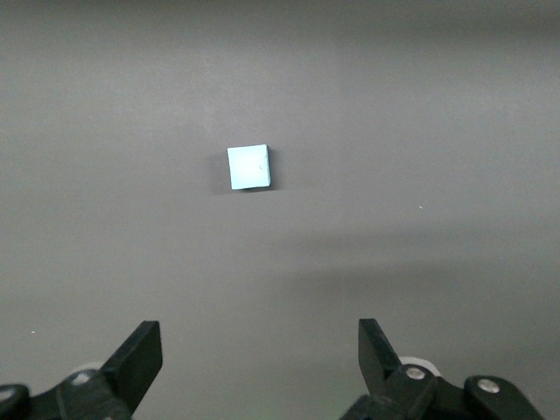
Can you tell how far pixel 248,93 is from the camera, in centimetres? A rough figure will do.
It's roughly 55 cm from the lens.

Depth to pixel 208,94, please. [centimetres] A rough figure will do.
It's about 55 cm away.

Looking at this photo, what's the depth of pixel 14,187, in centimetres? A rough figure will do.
Pixel 14,187 sits about 57 cm away.

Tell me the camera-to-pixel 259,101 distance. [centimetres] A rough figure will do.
About 55 cm from the camera.

